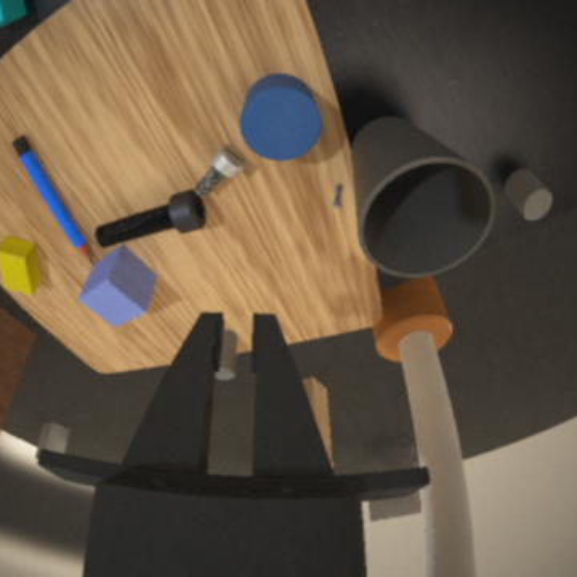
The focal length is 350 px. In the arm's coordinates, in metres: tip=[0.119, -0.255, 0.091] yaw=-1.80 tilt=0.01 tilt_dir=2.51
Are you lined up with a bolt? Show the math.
Bolt: at (223, 165)
Going straight down, the gripper lands at: (253, 157)
Gap right in the picture ≈ -0.019 m
Gap up in the picture ≈ 0.005 m (measured in the arm's xy plane; from this camera angle, the point appears below the landing spot)
Picture right, in the arm's axes = (cos(yaw), sin(yaw)) = (cos(-1.80), sin(-1.80)) = (-0.227, -0.974)
Picture up, in the arm's axes = (-sin(yaw), cos(yaw)) = (0.974, -0.227)
Move = gap right × picture right + gap up × picture up = -0.019 × (-0.227, -0.974) + 0.005 × (0.974, -0.227) = (0.009, 0.017) m
New position = tip + move = (0.119, -0.255) + (0.009, 0.017) = (0.128, -0.238) m
Distance to move = √(0.009² + 0.017²) = 0.019 m
Lined up (within 0.02 m)? 0.019 < 0.02, so yes
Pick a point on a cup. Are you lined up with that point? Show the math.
Cup: at (415, 202)
Going straight down, the gripper lands at: (253, 157)
Gap right in the picture ≈ 0.114 m
Gap up in the picture ≈ -0.011 m
Picture right, in the arm's axes = (cos(yaw), sin(yaw)) = (cos(-1.80), sin(-1.80)) = (-0.227, -0.974)
Picture up, in the arm's axes = (-sin(yaw), cos(yaw)) = (0.974, -0.227)
Move = gap right × picture right + gap up × picture up = 0.114 × (-0.227, -0.974) + (-0.011) × (0.974, -0.227) = (-0.037, -0.109) m
New position = tip + move = (0.119, -0.255) + (-0.037, -0.109) = (0.082, -0.364) m
Distance to move = √((-0.037)² + (-0.109)²) = 0.115 m
Lined up (within 0.02 m)? 0.115 ≥ 0.02, so no
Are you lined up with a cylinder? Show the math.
Cylinder: at (279, 117)
Going straight down, the gripper lands at: (253, 157)
Gap right in the picture ≈ 0.015 m
Gap up in the picture ≈ 0.044 m
Picture right, in the arm's axes = (cos(yaw), sin(yaw)) = (cos(-1.80), sin(-1.80)) = (-0.227, -0.974)
Picture up, in the arm's axes = (-sin(yaw), cos(yaw)) = (0.974, -0.227)
Move = gap right × picture right + gap up × picture up = 0.015 × (-0.227, -0.974) + 0.044 × (0.974, -0.227) = (0.039, -0.025) m
New position = tip + move = (0.119, -0.255) + (0.039, -0.025) = (0.158, -0.280) m
Distance to move = √(0.039² + (-0.025)²) = 0.046 m
Lined up (within 0.02 m)? 0.046 ≥ 0.02, so no
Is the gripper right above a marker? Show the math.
Marker: at (50, 194)
Going straight down, the gripper lands at: (253, 157)
Gap right in the picture ≈ -0.167 m
Gap up in the picture ≈ -0.018 m
Picture right, in the arm's axes = (cos(yaw), sin(yaw)) = (cos(-1.80), sin(-1.80)) = (-0.227, -0.974)
Picture up, in the arm's axes = (-sin(yaw), cos(yaw)) = (0.974, -0.227)
Move = gap right × picture right + gap up × picture up = -0.167 × (-0.227, -0.974) + (-0.018) × (0.974, -0.227) = (0.020, 0.167) m
New position = tip + move = (0.119, -0.255) + (0.020, 0.167) = (0.139, -0.088) m
Distance to move = √(0.020² + 0.167²) = 0.168 m
Lined up (within 0.02 m)? 0.168 ≥ 0.02, so no
